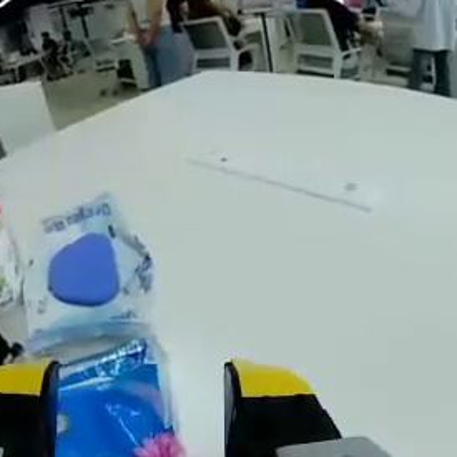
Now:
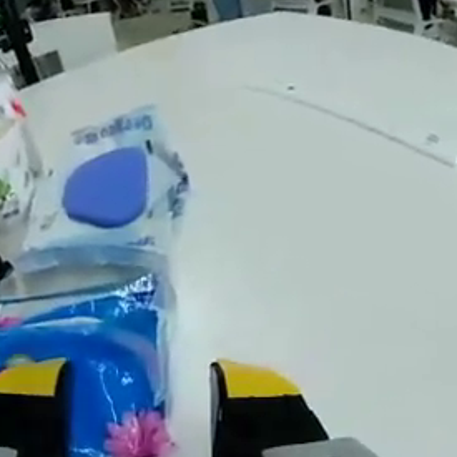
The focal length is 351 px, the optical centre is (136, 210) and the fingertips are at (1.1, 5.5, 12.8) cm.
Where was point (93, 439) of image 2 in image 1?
out of view
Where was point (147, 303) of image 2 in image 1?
[140, 360]
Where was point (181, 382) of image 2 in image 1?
[182, 412]
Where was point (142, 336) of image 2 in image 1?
[145, 384]
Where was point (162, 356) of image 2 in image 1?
[165, 395]
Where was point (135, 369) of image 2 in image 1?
[143, 407]
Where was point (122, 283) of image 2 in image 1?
[117, 347]
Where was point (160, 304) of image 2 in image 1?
[153, 359]
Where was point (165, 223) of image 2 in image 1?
[140, 298]
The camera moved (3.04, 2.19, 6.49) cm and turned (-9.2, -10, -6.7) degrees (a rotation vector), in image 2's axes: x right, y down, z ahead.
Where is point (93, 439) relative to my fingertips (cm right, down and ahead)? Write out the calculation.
Match in image 1: out of view, so can't triangulate
Depth: about 13.7 cm
Right of the camera: about -2.0 cm
Down from the camera: about 10.7 cm
From the fingertips = (right, down, depth) - fingertips = (-2.0, 10.7, 13.7) - (1.1, 5.5, 12.8) = (-3.1, 5.2, 0.9) cm
Is that point where the fingertips would close? no
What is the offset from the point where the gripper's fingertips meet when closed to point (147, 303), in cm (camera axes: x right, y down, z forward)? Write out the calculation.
Match in image 1: (140, 360)
Lens distortion: significant, but it mostly cancels in the depth
Corrected for the turn = (140, 360) rotated by (9.2, 10, 6.7) degrees = (186, 302)
Shift in x = 186 - 147 = 39 px
Pixels from centre = 186 - 136 = 50 px
Depth = (focal length * move right - pixels from centre * move ahead) / shift = (351 * 3.04 - 50 * 6.49) / 39 = (1067.04 - 324.5) / 39 = 742.54 / 39 = 19.0 cm
Right of the camera = (x - centre x) * depth / focal length = (147 - 136) * 19.0 / 351 = 0.6 cm
Down from the camera = (y - centre y) * depth / focal length = (303 - 210) * 19.0 / 351 = 5.0 cm
From the fingertips = (right, down, depth) - fingertips = (0.6, 5.0, 19.0) - (1.1, 5.5, 12.8) = (-0.5, -0.5, 6.2) cm
Is that point where the fingertips would close? no
